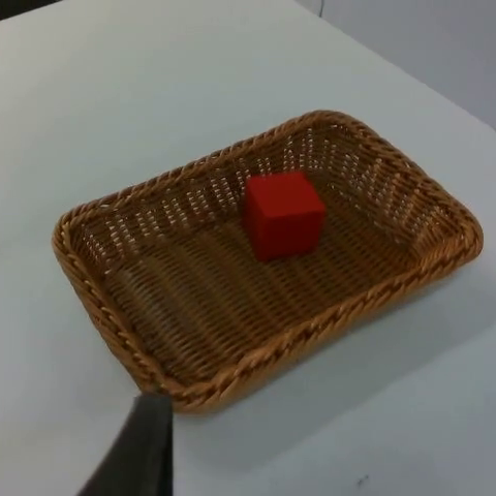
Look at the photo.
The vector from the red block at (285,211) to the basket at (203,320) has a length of 10 centimetres.
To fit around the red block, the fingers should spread 7 centimetres.
